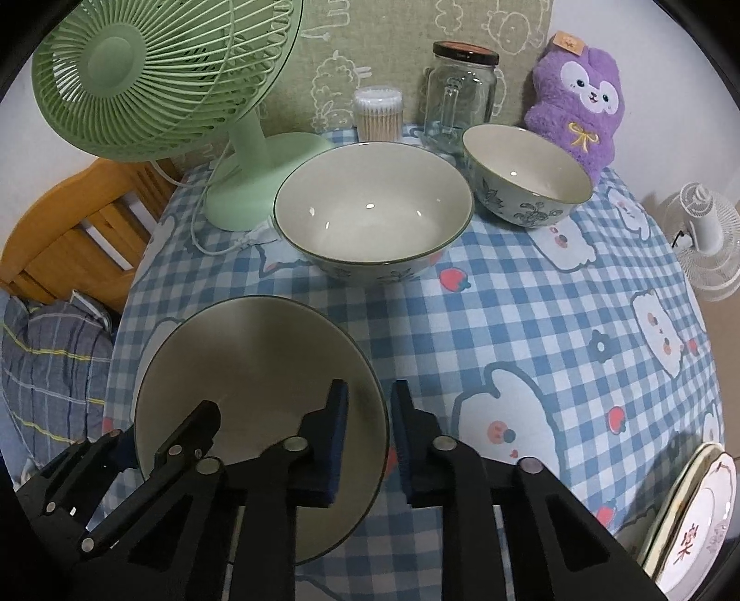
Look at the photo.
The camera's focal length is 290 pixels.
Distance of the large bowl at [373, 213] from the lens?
The large bowl at [373, 213] appears at a camera distance of 21.2 centimetres.
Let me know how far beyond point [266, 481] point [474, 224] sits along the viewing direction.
Taking point [266, 481] as the reference, point [474, 224] is farther away by 17.9 centimetres.
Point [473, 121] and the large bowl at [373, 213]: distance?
Going straight from point [473, 121] to the large bowl at [373, 213] covers 17.9 centimetres.
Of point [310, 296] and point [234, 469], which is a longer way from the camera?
From the camera's viewpoint, the farther of point [310, 296] and point [234, 469] is point [310, 296].
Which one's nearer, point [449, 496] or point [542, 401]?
Between point [542, 401] and point [449, 496], the nearer to the camera turns out to be point [449, 496].
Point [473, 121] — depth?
The image puts point [473, 121] at a depth of 24.4 centimetres.
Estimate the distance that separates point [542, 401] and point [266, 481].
Point [266, 481] lies at a distance from point [542, 401] of about 18.4 centimetres.
